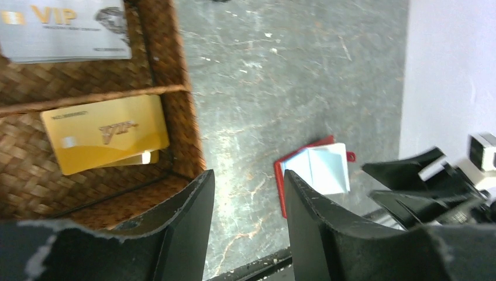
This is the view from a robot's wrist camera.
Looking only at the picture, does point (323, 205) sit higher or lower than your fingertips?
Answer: lower
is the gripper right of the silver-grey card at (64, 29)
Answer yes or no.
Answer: yes
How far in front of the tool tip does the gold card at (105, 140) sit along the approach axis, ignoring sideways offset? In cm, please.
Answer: around 6.2 centimetres
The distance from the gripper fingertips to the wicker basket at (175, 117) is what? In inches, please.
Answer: around 5.3 inches
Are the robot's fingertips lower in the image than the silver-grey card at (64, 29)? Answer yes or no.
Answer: yes
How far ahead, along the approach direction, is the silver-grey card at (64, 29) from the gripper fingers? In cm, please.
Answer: around 11.6 centimetres
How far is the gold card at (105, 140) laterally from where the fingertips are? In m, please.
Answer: left: 0.128 metres
